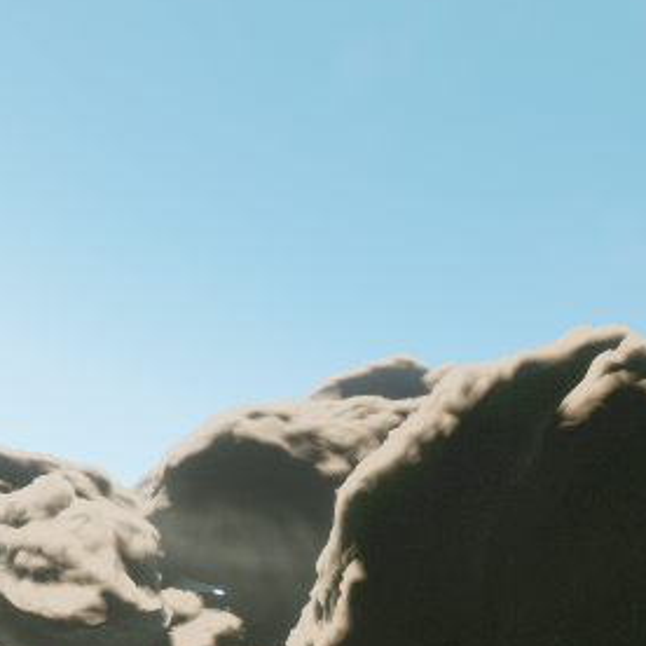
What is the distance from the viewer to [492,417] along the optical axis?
3472cm

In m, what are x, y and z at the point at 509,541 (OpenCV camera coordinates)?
(7.85, 9.39, 31.20)

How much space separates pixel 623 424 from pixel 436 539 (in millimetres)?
9348

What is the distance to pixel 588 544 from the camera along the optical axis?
30180 millimetres

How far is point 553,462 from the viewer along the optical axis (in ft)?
103

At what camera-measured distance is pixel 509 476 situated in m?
34.6

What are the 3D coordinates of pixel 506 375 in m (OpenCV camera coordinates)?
(8.12, 2.69, 34.66)

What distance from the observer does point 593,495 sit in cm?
2962

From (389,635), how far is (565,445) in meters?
11.4

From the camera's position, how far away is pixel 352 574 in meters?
33.9

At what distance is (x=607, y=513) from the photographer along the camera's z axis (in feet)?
97.7

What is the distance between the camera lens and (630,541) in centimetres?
3006

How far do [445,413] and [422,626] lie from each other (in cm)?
989

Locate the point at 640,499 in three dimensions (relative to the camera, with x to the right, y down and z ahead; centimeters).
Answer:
(1236, 714, 2971)

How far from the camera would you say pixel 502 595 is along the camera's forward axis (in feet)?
105
